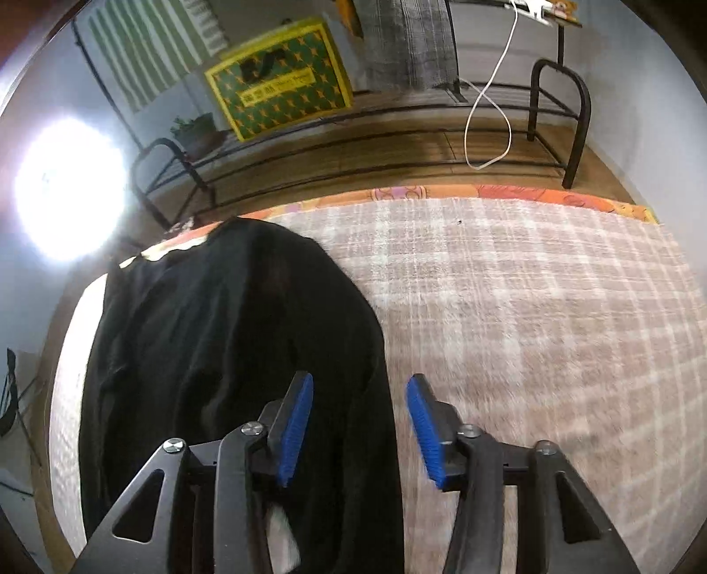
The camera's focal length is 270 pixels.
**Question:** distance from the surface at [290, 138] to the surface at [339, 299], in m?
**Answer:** 1.106 metres.

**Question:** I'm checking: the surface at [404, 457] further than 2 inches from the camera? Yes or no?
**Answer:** Yes.

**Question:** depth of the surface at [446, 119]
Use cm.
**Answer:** 85.5 centimetres.

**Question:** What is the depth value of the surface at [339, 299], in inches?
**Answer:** 7.6 inches.

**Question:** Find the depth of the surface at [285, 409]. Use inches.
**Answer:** 3.6 inches.

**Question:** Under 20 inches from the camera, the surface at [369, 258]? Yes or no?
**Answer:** Yes.

